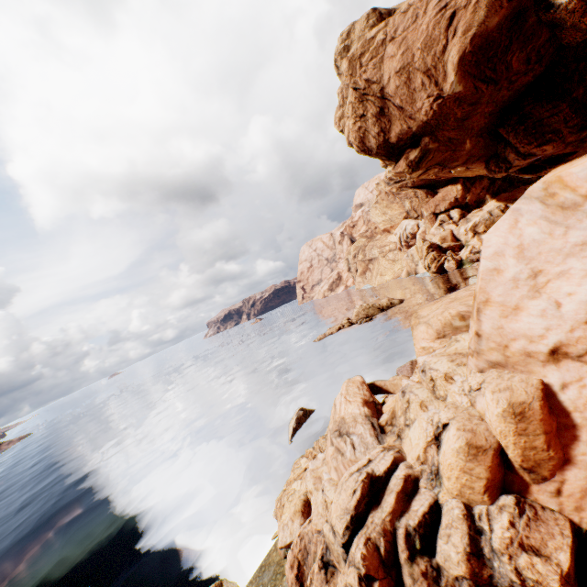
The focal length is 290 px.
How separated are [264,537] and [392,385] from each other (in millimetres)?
10358

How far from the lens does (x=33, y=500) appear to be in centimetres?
3712

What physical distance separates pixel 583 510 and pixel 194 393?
57172 mm

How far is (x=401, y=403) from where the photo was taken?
10266mm

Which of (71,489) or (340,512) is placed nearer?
(340,512)

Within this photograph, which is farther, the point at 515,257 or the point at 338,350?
the point at 338,350

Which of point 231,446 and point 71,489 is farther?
point 71,489

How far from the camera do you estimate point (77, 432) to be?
2847 inches

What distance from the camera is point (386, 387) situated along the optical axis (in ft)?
43.9

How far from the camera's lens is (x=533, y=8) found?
23.3 metres

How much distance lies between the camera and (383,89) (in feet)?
103

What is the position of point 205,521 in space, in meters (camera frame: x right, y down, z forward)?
(-5.46, 14.21, 18.30)

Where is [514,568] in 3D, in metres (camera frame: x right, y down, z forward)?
(4.66, 5.80, 6.20)

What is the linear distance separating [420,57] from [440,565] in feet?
118

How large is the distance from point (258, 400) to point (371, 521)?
96.9ft

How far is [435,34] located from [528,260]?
30.2m

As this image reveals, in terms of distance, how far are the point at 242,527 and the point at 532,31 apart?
1660 inches

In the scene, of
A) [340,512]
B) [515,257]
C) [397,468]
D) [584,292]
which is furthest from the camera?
[397,468]

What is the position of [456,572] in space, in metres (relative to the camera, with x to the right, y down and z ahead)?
(3.67, 6.30, 6.62)

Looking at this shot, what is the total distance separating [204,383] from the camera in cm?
6047

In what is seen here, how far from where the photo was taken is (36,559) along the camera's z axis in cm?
2295

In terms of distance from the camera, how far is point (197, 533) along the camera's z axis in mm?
17578

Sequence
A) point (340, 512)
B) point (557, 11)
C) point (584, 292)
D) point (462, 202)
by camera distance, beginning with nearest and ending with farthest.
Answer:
point (584, 292), point (340, 512), point (557, 11), point (462, 202)
